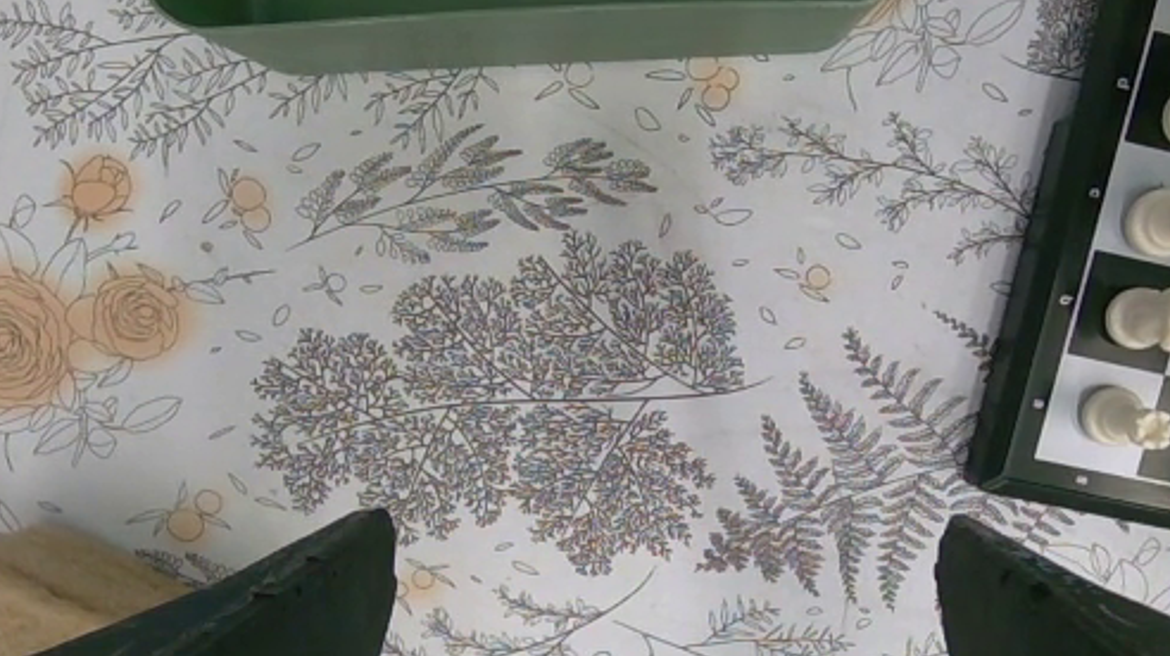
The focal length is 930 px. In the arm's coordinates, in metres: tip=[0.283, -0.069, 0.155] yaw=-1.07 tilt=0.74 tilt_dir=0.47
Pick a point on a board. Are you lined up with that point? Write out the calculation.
Board: pixel (1049, 336)
Where the gripper would land if it went straight down: (649, 416)
Gap right in the picture ~ 0.119 m
Gap up in the picture ~ 0.027 m
Picture right, in the arm's axes = (cos(yaw), sin(yaw)) = (cos(-1.07), sin(-1.07)) = (0.480, -0.877)
Picture up, in the arm's axes = (-sin(yaw), cos(yaw)) = (0.877, 0.480)
Move = gap right * picture right + gap up * picture up = 0.119 * (0.480, -0.877) + 0.027 * (0.877, 0.480) = (0.081, -0.091) m
Target = tip + move = (0.283, -0.069) + (0.081, -0.091) = (0.364, -0.160) m
Length of the move = sqrt(0.081**2 + (-0.091)**2) = 0.122 m
Lined up (within 0.02 m)? 0.122 >= 0.02, so no
